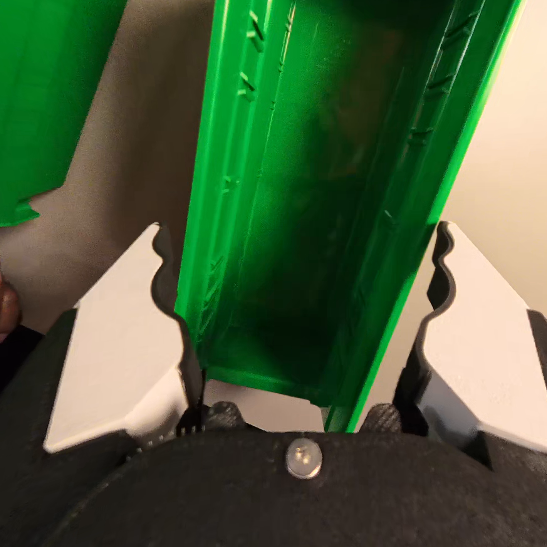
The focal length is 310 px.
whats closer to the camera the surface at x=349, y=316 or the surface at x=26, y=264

surface at x=349, y=316

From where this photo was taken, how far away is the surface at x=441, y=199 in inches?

4.5

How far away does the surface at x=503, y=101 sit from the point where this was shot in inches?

7.9

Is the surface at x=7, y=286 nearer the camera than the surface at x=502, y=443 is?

No.

